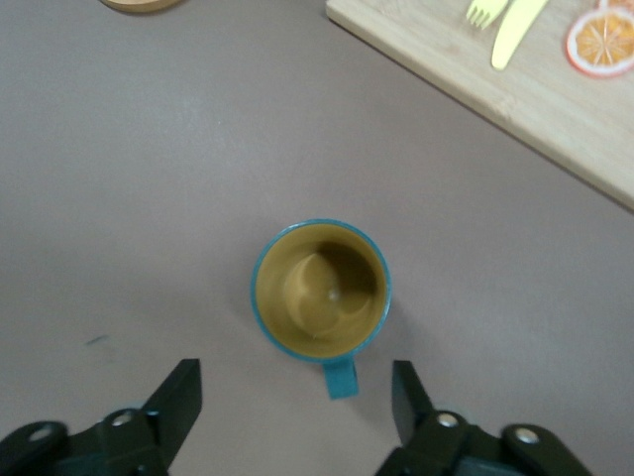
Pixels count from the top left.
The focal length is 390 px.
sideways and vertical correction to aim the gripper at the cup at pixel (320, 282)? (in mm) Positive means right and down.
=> (10, -16)
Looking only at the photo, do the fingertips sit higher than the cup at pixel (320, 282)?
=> no
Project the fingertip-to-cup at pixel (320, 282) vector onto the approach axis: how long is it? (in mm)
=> 154
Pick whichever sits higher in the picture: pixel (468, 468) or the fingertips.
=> the fingertips
